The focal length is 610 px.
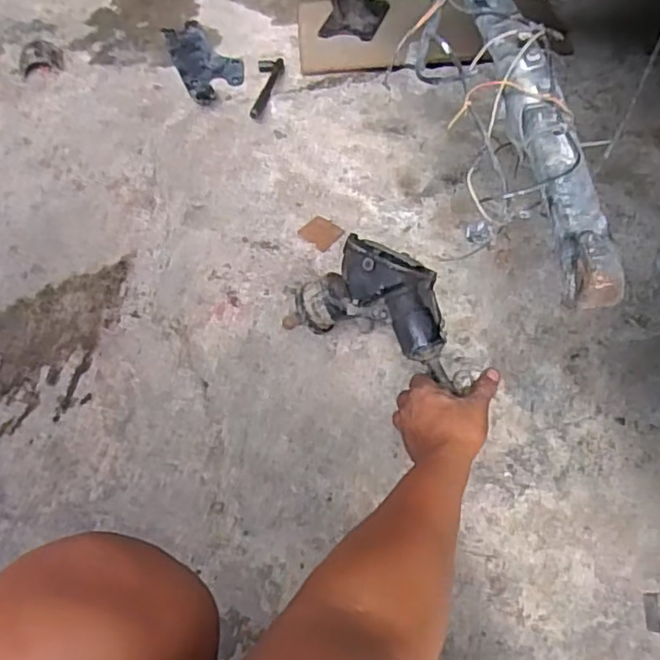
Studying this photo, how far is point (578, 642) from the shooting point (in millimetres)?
598

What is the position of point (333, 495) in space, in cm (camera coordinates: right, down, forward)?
(0.4, 18.4, 68.3)

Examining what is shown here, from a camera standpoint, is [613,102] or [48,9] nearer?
[613,102]

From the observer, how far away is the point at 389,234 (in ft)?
2.906

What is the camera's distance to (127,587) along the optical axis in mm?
253

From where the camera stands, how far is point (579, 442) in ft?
2.357

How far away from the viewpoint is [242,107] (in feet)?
3.447

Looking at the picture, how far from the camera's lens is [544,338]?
79.4 centimetres

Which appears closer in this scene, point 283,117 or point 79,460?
point 79,460

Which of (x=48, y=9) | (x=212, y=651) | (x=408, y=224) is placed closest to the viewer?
(x=212, y=651)

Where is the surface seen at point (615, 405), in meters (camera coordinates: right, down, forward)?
(0.349, 0.093, 0.746)

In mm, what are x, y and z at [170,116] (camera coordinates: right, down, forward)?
(-286, -383, 1096)

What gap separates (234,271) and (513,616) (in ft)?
1.754

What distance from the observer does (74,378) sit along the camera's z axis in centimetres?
80.2

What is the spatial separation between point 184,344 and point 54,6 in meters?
0.950

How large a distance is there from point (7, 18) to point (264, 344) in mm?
1028

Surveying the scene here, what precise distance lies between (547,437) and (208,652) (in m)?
0.547

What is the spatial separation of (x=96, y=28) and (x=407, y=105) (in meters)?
0.697

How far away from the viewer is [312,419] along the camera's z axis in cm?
72.3

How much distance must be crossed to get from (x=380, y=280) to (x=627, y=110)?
0.658 meters

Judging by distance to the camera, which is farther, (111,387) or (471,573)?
(111,387)

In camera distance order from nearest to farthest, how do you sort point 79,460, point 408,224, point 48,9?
1. point 79,460
2. point 408,224
3. point 48,9

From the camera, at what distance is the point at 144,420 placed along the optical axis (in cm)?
76.5
